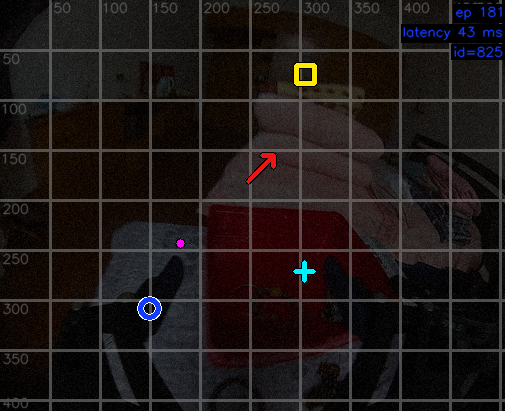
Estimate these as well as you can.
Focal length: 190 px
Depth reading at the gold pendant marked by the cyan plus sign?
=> About 30.3 centimeters
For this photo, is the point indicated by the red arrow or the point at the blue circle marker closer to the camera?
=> The point at the blue circle marker
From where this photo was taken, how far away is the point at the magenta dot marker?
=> About 30.9 centimeters
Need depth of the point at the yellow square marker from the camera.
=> About 258.2 centimeters
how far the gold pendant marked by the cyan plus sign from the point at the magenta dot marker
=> About 21.3 centimeters
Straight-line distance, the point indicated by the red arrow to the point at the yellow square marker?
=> About 271.2 centimeters
